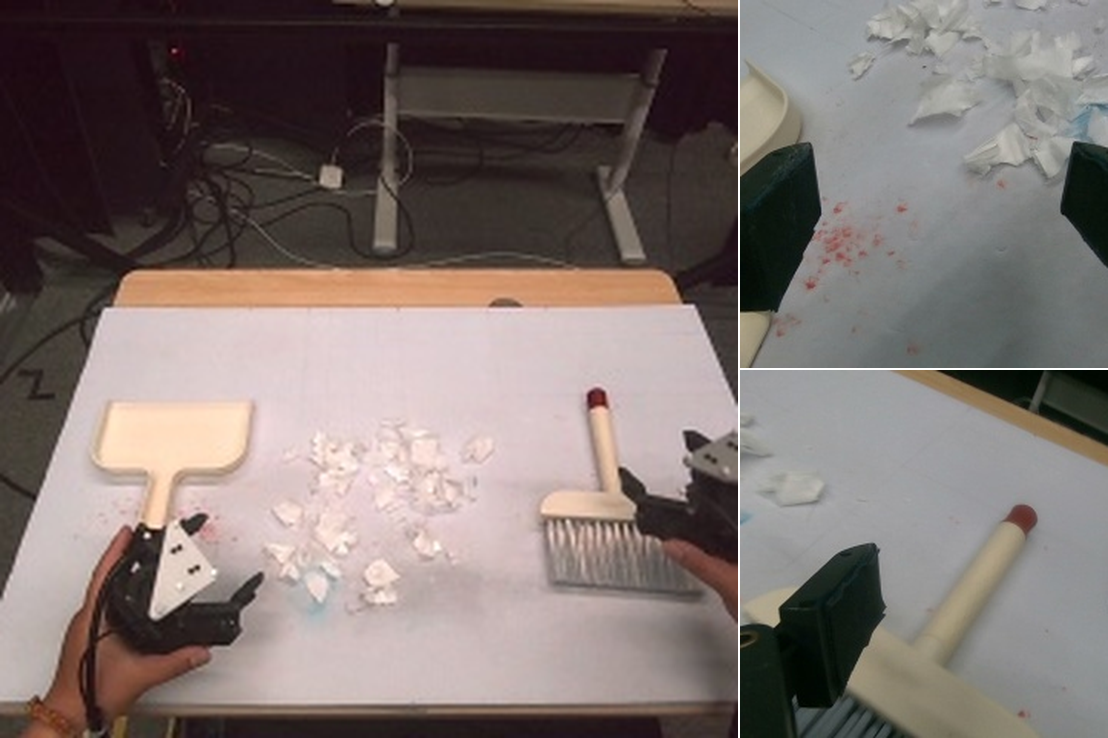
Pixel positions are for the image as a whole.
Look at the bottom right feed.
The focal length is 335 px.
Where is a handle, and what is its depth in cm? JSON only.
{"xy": [982, 577], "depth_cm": 21.2}
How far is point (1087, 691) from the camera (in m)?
0.19
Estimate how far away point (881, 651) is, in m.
0.15
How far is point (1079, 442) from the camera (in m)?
0.42
